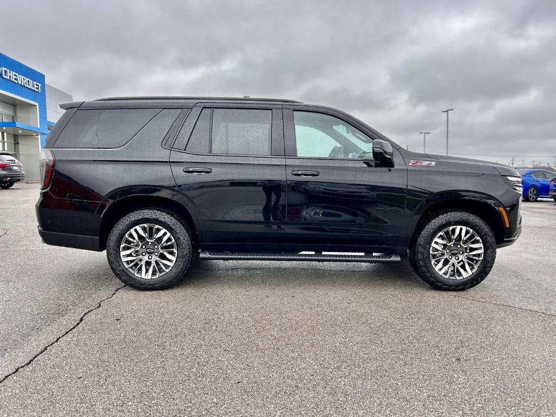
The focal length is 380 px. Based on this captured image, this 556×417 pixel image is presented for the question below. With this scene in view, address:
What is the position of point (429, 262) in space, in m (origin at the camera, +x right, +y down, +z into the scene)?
(1.56, 0.56, 3.93)

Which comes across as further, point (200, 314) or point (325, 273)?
point (325, 273)

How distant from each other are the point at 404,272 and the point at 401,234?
1.03 m

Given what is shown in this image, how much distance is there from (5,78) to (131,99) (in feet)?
116

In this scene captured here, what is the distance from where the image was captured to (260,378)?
2.31 metres

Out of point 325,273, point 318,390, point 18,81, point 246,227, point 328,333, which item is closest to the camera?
point 318,390

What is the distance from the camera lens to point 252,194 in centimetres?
388

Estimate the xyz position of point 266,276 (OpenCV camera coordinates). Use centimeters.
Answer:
(-14, 80, 450)

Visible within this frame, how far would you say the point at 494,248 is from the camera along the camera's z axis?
3922 mm

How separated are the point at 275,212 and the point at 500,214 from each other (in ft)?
7.71

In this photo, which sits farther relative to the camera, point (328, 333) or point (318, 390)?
point (328, 333)

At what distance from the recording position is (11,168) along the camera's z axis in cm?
1756

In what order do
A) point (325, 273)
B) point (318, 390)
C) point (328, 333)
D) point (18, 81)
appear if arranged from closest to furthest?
point (318, 390)
point (328, 333)
point (325, 273)
point (18, 81)

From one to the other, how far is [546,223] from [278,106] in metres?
8.79

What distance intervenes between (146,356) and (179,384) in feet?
1.47

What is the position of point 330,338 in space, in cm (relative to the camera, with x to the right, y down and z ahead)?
(39, 97, 285)

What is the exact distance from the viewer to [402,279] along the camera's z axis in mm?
4453

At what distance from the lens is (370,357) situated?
258cm

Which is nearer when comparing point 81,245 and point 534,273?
point 81,245

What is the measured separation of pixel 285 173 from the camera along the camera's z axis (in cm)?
389

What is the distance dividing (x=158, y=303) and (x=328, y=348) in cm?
172

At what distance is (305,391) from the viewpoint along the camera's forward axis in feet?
7.13

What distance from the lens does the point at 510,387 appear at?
87.4 inches
